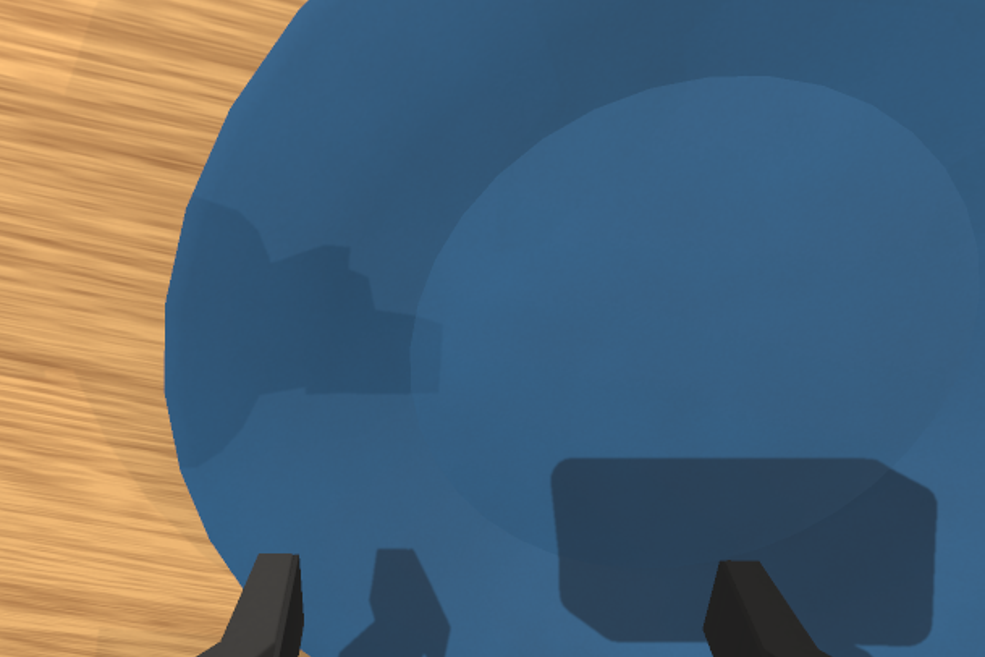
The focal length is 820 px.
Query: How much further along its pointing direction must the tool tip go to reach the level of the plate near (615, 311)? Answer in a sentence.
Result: The remaining forward travel before the fingers are even with the plate near (615, 311) is 47 mm.
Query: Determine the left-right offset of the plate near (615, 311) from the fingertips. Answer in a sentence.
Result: The side offset from the fingertips to the plate near (615, 311) works out to 23 mm right.
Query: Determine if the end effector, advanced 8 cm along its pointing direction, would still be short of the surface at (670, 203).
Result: no
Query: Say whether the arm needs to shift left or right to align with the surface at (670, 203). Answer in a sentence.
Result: The side of the gripper that the surface at (670, 203) is on is the right.
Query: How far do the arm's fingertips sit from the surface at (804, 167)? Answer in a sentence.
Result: The separation between the fingertips and the surface at (804, 167) measures 87 mm.
